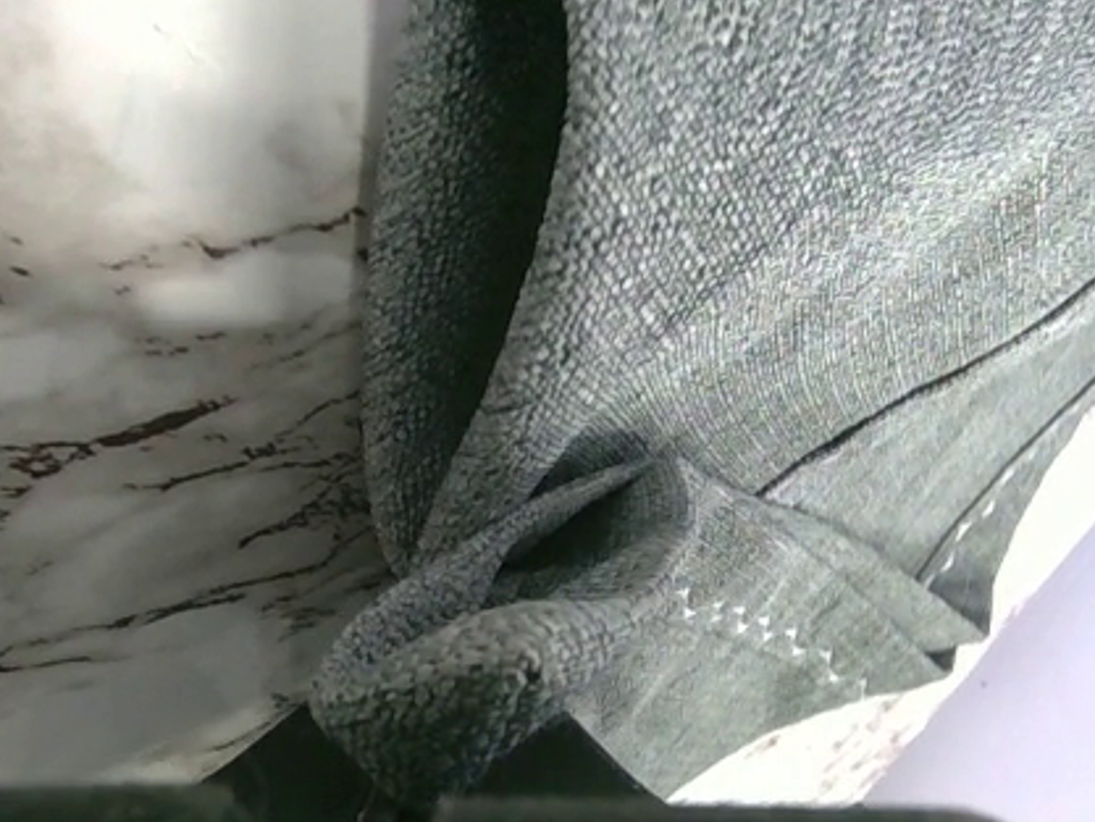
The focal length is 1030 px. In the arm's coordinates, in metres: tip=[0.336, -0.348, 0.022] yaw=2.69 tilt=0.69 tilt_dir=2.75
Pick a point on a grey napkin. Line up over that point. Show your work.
Grey napkin: at (786, 211)
Where the gripper would land: (427, 587)
Gap right in the picture ≈ 0.032 m
Gap up in the picture ≈ 0.062 m
Picture right, in the arm's axes = (cos(yaw), sin(yaw)) = (cos(2.69), sin(2.69)) = (-0.900, 0.436)
Picture up, in the arm's axes = (-sin(yaw), cos(yaw)) = (-0.436, -0.900)
Move = gap right * picture right + gap up * picture up = 0.032 * (-0.900, 0.436) + 0.062 * (-0.436, -0.900) = (-0.056, -0.042) m
New position = tip + move = (0.336, -0.348) + (-0.056, -0.042) = (0.280, -0.390) m
Distance to move = sqrt((-0.056)^2 + (-0.042)^2) = 0.070 m
Already lined up (within 0.02 m)? 0.070 >= 0.02, so no
